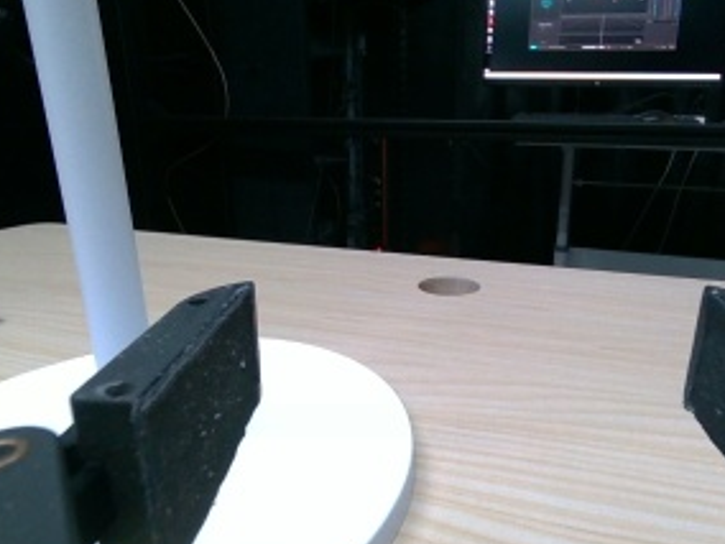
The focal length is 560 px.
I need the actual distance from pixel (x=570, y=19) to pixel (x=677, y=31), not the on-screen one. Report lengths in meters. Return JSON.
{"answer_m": 0.162}
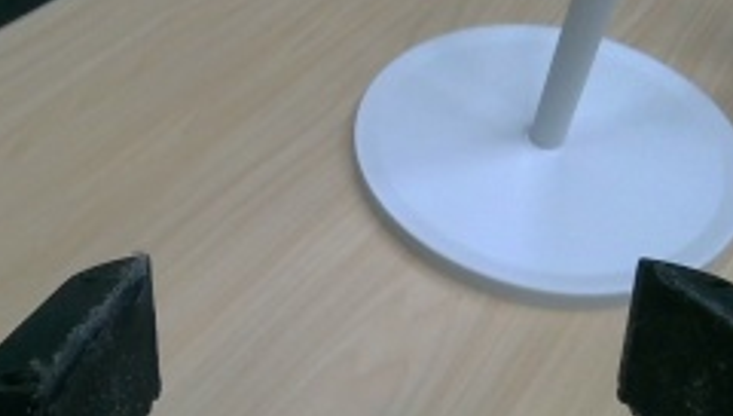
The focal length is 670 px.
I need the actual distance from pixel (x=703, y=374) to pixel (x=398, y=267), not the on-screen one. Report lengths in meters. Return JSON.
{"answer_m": 0.238}
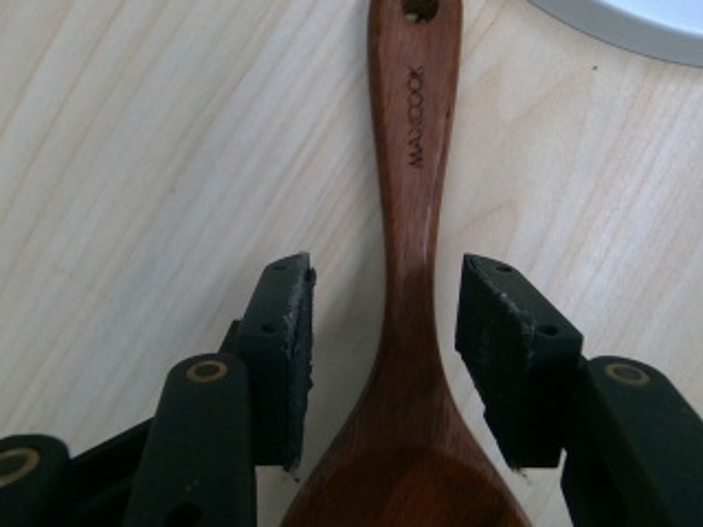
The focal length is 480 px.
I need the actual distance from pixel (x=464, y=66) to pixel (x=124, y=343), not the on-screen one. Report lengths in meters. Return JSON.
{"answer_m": 0.120}
